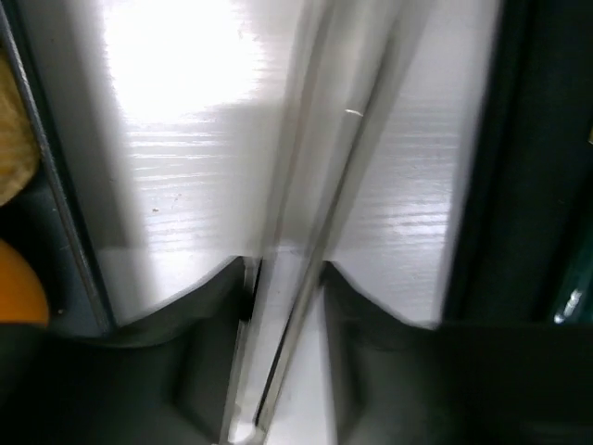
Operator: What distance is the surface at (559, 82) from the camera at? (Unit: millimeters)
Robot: approximately 122 mm
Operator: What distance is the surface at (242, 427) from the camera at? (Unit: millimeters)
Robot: approximately 214 mm
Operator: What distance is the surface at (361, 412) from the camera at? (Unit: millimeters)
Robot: approximately 63 mm
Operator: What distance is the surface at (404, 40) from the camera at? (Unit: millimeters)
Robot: approximately 122 mm
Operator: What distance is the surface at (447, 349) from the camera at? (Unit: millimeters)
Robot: approximately 33 mm
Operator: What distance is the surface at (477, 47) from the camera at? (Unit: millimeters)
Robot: approximately 123 mm
